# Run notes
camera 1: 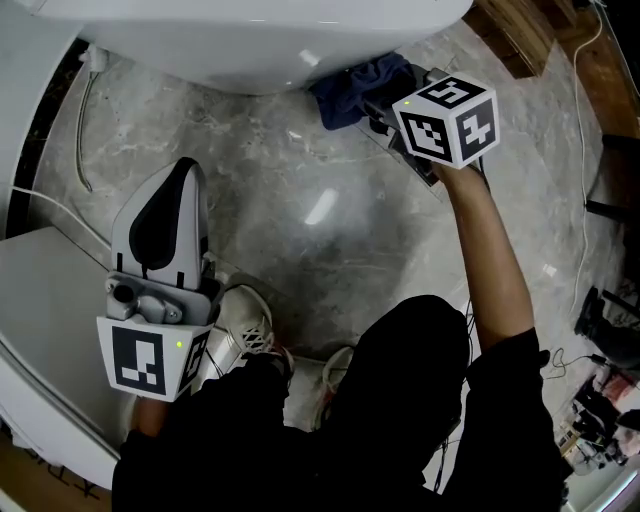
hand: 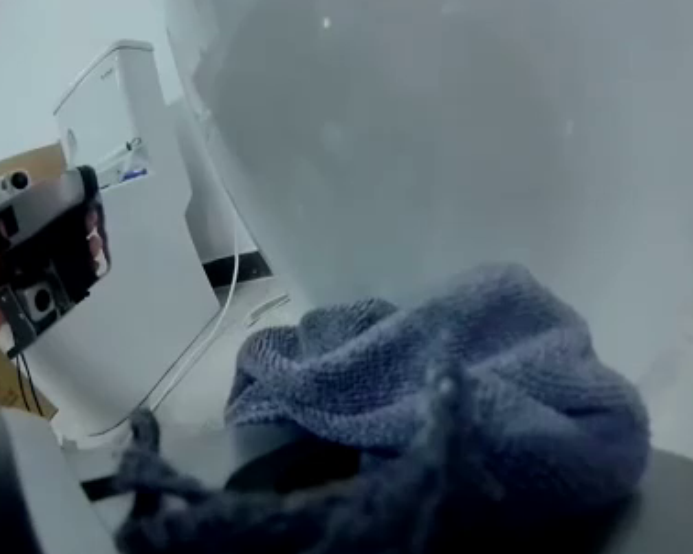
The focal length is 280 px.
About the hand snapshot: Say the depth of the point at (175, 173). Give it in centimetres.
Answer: 65.8
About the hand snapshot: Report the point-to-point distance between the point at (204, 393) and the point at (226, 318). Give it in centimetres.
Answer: 25.7
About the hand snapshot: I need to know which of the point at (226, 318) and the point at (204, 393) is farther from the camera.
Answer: point at (226, 318)
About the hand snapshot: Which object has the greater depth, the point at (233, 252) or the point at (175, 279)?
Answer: point at (233, 252)
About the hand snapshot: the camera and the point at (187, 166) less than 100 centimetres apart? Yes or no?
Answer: yes
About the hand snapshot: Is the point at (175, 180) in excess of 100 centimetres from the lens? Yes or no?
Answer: no
